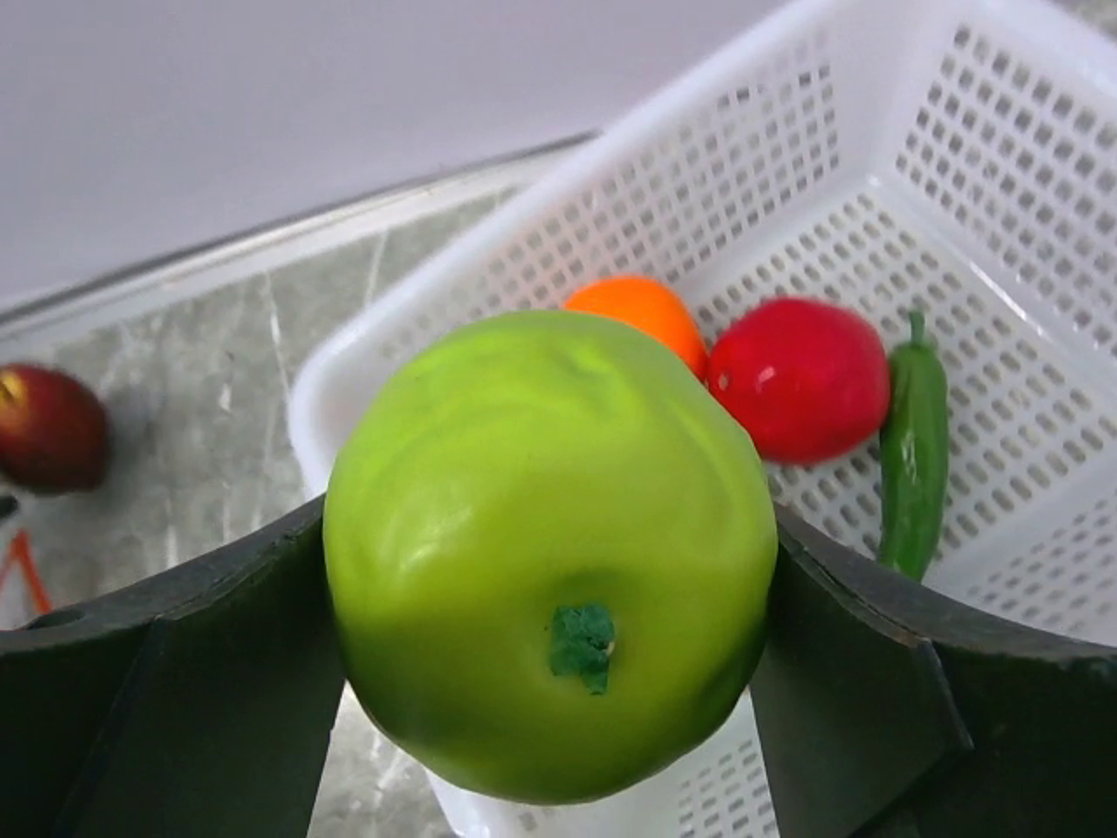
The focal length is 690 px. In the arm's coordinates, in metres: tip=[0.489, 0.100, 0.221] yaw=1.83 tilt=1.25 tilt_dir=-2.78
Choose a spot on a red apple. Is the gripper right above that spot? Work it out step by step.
Red apple: pixel (56, 444)
Going straight down, the gripper lands at: (547, 500)
Gap right in the image ~ -0.375 m
Gap up in the image ~ 0.093 m
Image right, in the arm's axes = (cos(yaw), sin(yaw)) = (cos(1.83), sin(1.83)) = (-0.256, 0.967)
Image up, in the arm's axes = (-sin(yaw), cos(yaw)) = (-0.967, -0.256)
Move = gap right * image right + gap up * image up = -0.375 * (-0.256, 0.967) + 0.093 * (-0.967, -0.256) = (0.006, -0.386) m
New position = tip + move = (0.489, 0.100) + (0.006, -0.386) = (0.495, -0.286) m
Distance to move = sqrt(0.006**2 + (-0.386)**2) = 0.386 m
Lined up (within 0.02 m)? 0.386 >= 0.02, so no
